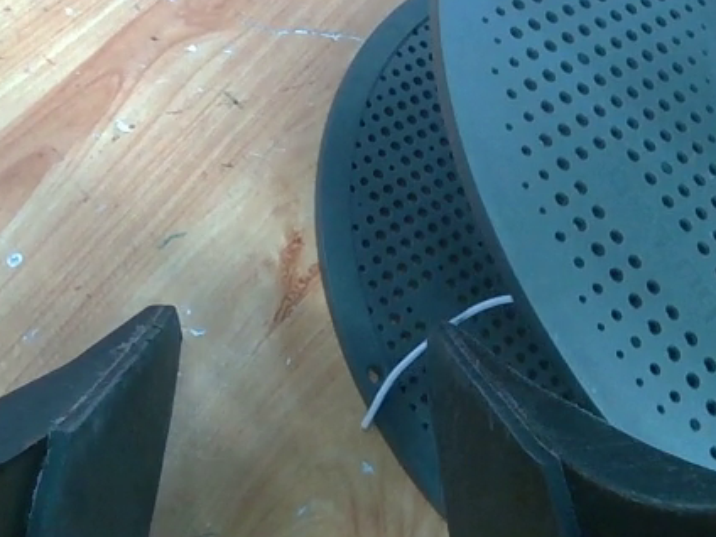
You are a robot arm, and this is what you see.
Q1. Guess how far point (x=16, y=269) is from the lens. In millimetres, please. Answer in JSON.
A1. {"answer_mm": 145}

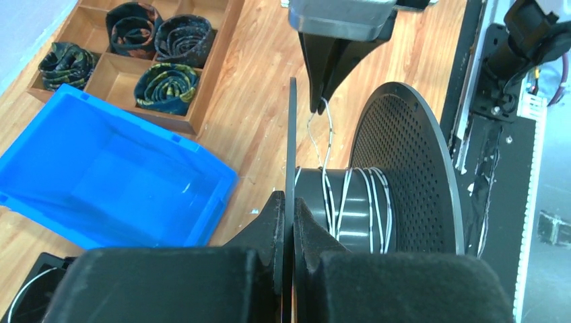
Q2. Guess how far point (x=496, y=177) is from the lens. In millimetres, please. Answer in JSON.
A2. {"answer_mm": 437}

